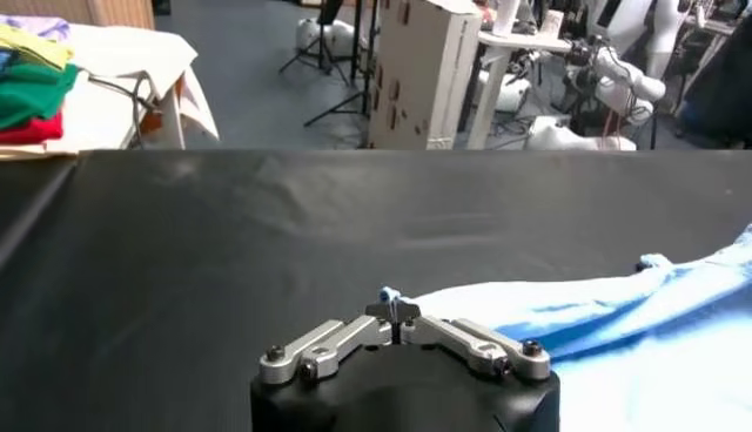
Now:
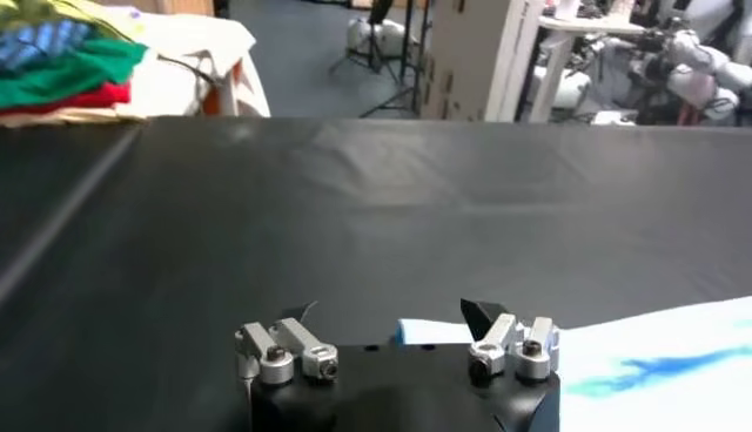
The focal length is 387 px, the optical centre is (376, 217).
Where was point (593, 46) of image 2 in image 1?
[531, 55]
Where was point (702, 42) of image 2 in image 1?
[621, 58]
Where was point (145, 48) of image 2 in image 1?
[75, 72]
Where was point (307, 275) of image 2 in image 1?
[251, 321]
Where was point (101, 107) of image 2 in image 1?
[29, 143]
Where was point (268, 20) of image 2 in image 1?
[214, 20]
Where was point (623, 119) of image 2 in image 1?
[558, 124]
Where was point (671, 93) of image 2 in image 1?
[598, 100]
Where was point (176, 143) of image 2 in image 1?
[115, 182]
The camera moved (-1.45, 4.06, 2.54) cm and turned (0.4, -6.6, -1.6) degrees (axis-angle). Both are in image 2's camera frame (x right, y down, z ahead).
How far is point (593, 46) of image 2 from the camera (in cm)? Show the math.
Same point in image 1: (531, 55)
Lens distortion: small
With the camera's turn undone = (531, 55) rotated by (-0.4, 6.6, 1.6) degrees = (590, 54)
Shift in y = 54 - 46 = 8 px, too small to triangulate
Estimated depth: about 199.2 cm
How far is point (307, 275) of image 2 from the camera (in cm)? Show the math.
Same point in image 1: (251, 321)
Lens distortion: small
With the camera's turn undone = (251, 321) rotated by (-0.4, 6.6, 1.6) degrees = (296, 318)
Shift in y = 318 - 275 = 43 px
Pixels from centre = 318 - 217 = 101 px
Depth = (focal length * move down - pixels from centre * move ahead) / shift = (387 * 4.06 - 101 * 2.54) / 43 = (1571.22 - 256.54) / 43 = 1314.68 / 43 = 30.6 cm
